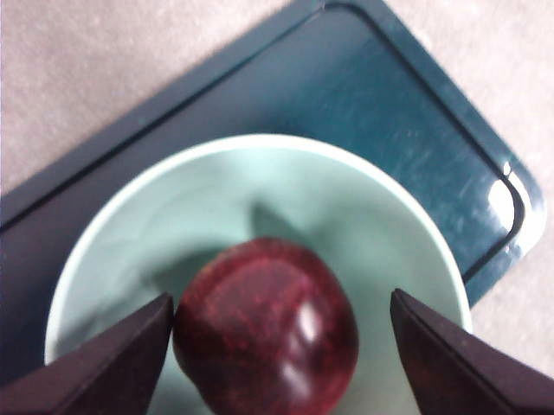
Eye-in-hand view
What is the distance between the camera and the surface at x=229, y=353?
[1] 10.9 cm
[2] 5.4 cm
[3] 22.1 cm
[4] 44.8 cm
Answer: [1]
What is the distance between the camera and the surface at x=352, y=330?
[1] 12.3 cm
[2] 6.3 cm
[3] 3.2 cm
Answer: [1]
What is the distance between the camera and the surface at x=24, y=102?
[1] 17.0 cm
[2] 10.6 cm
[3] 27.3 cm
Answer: [1]
